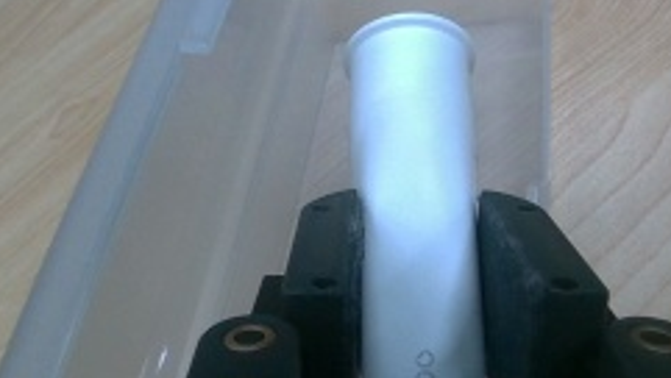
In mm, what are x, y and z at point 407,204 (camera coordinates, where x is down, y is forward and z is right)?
(2, 90, 11)

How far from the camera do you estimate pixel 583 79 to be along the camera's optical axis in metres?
0.165

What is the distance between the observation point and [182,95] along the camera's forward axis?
83mm

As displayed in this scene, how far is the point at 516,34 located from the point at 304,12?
6.5cm

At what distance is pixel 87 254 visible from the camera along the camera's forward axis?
2.62 inches

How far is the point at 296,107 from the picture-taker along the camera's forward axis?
0.598ft

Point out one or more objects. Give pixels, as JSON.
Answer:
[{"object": "open clear plastic case", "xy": [190, 154]}]

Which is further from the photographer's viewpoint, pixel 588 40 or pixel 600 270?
pixel 588 40

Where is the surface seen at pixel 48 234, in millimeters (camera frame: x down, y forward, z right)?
(15, 198, -92)

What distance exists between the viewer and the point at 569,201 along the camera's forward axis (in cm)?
14.6

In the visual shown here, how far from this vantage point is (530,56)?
17.4 cm

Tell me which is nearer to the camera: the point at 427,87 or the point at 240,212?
the point at 427,87

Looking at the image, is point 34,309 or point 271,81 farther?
point 271,81

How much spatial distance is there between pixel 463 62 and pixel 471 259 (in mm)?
34

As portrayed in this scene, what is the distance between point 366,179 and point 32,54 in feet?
0.708

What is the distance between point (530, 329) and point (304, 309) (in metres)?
0.028

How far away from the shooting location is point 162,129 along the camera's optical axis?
0.259 feet

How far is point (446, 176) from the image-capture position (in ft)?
0.302
